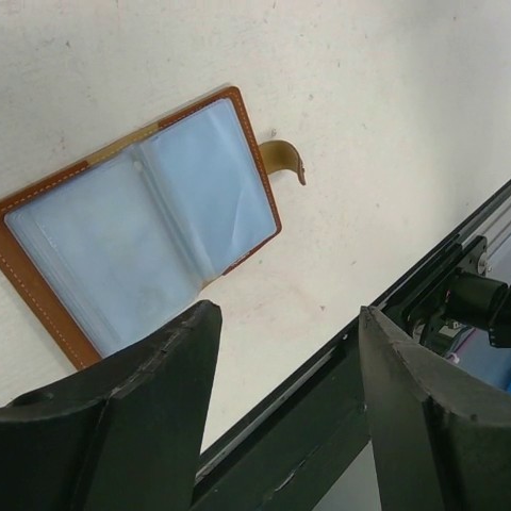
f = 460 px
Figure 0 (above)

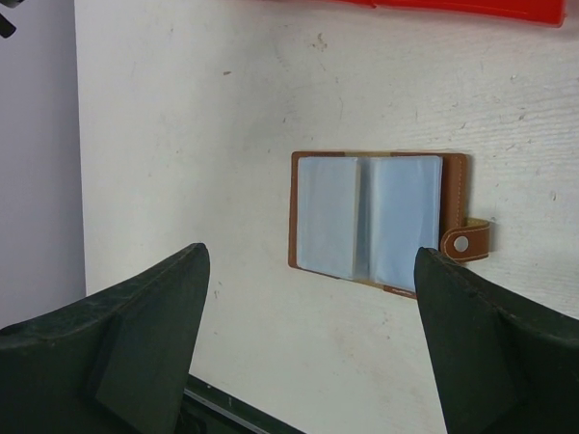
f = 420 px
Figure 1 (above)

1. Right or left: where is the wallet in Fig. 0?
left
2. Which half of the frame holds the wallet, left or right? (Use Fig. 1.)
right
